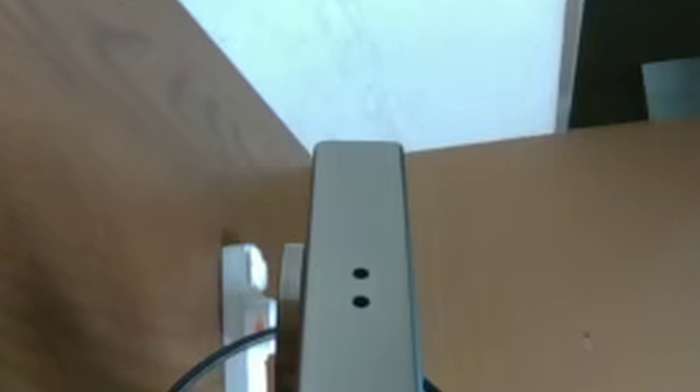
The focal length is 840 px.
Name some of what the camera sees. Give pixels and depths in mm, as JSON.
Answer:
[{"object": "phone", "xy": [357, 388], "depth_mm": 82}]

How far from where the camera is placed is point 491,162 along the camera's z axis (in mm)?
1212

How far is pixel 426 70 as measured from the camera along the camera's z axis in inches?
38.04

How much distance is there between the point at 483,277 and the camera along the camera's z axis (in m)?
1.169

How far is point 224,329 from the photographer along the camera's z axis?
0.792 metres

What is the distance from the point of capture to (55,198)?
0.522 m

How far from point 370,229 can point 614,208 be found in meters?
1.112

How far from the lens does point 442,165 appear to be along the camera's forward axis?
1230 mm

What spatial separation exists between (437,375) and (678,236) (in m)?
0.378

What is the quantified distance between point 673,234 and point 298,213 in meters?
0.509

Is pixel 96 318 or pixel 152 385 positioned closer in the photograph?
pixel 96 318

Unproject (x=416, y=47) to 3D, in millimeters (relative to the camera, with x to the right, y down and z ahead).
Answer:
(74, -163, 910)

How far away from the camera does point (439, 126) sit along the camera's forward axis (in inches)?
45.43

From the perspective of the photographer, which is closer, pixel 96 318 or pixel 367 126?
pixel 96 318

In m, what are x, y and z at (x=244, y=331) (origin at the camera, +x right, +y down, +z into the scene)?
(-0.097, 0.126, 0.780)

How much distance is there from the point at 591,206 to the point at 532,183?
0.088 meters

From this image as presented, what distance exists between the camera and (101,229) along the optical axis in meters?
0.579
